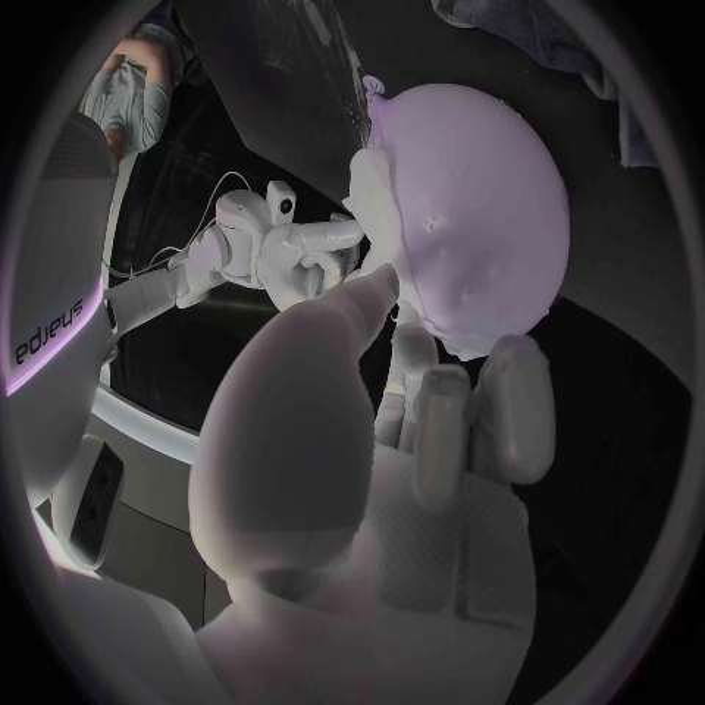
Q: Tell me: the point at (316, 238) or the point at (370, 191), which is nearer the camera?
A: The point at (370, 191)
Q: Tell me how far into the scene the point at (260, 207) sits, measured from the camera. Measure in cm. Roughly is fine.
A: Approx. 21 centimetres
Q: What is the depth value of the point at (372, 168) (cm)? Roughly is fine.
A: Approx. 9 centimetres
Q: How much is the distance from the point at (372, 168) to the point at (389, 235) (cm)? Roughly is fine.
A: Approx. 4 centimetres
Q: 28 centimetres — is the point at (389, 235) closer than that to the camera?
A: Yes
